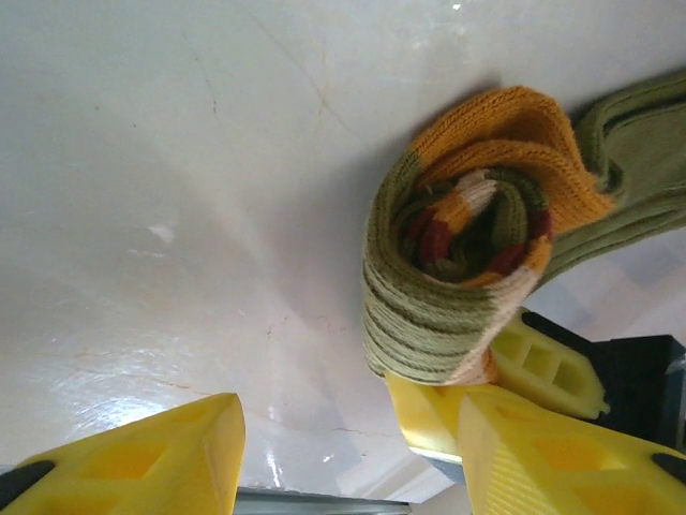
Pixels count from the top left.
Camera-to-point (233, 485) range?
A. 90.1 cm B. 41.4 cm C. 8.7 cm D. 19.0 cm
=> C.
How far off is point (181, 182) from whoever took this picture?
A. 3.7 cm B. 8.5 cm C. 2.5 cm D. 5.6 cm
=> B.
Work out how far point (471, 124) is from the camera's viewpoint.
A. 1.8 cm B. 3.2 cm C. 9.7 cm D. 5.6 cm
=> C.
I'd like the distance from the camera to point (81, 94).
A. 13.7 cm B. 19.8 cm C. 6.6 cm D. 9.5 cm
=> C.
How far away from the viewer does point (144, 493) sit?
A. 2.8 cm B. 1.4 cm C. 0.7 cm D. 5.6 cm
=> D.
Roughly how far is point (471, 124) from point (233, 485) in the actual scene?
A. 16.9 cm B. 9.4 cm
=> B.
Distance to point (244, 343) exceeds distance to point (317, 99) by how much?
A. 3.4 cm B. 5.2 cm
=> B.
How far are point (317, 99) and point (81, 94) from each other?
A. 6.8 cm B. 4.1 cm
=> B.
